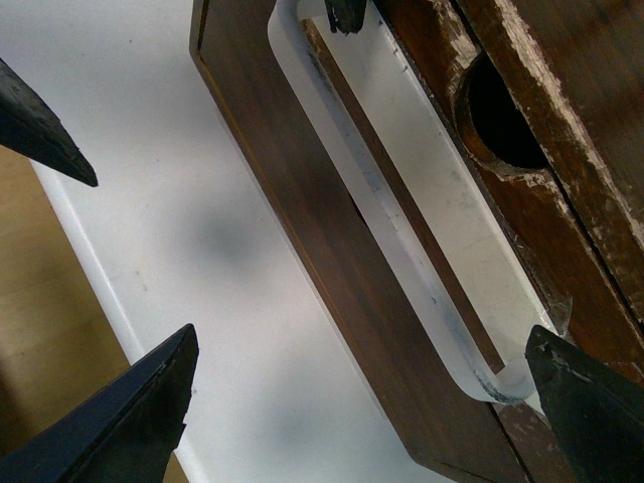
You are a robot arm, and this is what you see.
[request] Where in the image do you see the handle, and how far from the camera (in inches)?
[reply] (x=403, y=230), 5.3 inches
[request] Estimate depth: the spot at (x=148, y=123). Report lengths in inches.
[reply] Looks like 11.2 inches.
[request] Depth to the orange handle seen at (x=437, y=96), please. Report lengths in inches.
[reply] The camera can't see the orange handle from here.
